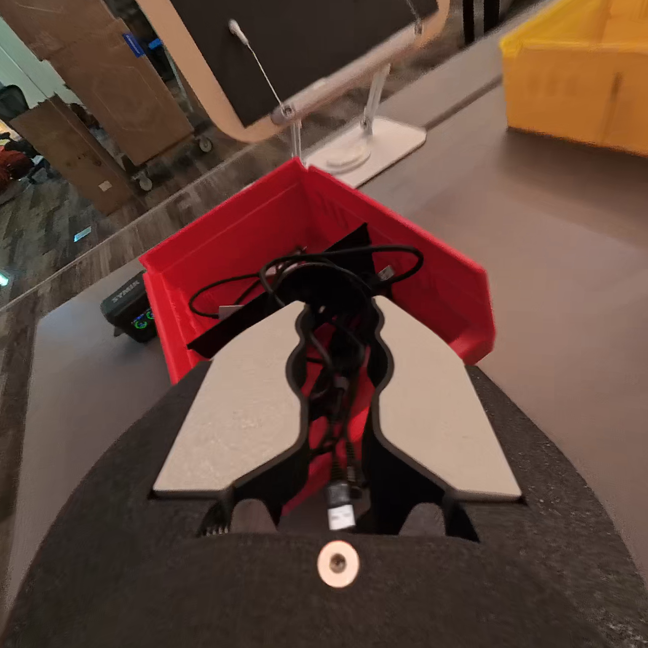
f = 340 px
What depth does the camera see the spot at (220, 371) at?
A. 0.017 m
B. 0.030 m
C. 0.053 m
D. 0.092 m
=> D
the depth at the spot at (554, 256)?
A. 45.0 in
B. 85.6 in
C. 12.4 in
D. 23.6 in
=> C
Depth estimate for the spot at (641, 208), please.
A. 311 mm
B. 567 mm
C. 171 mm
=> A
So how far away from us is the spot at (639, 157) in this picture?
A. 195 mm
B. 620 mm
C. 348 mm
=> C
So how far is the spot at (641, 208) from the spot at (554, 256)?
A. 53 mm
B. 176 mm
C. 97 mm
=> C
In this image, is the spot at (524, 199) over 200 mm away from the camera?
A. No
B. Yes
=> B
